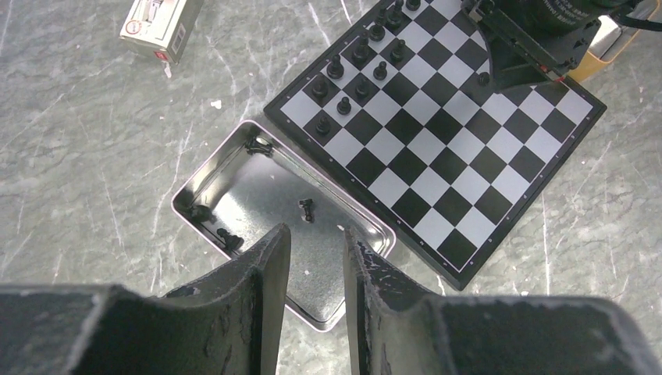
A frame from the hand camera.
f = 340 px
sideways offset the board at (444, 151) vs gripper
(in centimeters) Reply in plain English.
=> For the fingers to line up with the board at (444, 151), the hand should shift 13.0 cm right.
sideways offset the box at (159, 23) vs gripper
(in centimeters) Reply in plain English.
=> For the fingers to line up with the box at (159, 23), the hand should shift 18.3 cm left.
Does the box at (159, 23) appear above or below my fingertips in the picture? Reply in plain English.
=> In the picture, the box at (159, 23) is above the fingertips.
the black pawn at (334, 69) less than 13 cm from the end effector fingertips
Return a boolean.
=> False
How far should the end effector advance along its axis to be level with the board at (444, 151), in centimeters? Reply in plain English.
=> Along the gripper's pointing direction, the board at (444, 151) lies ahead of the fingertips by 18.6 cm.
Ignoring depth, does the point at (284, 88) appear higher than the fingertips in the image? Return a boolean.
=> True.
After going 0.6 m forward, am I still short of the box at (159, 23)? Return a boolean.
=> False
